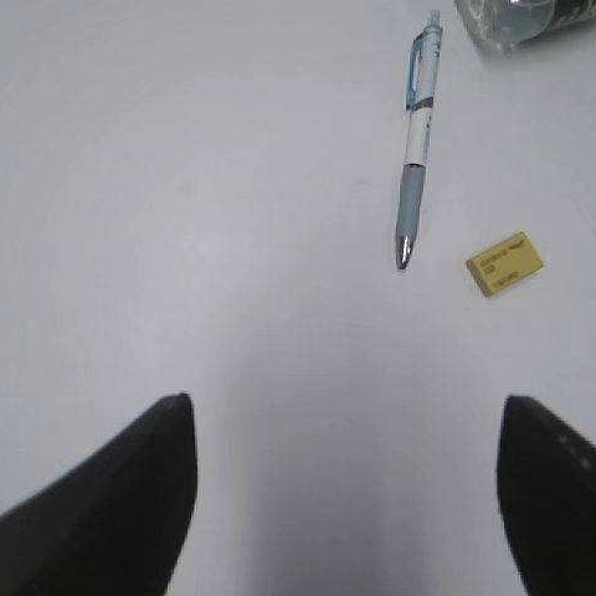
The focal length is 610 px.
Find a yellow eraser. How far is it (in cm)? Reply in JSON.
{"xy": [505, 261], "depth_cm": 30.3}
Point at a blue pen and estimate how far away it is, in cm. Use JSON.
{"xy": [416, 130], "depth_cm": 31.6}
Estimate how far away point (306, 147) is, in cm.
31.6
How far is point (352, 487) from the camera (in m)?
0.285
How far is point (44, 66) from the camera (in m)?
0.310
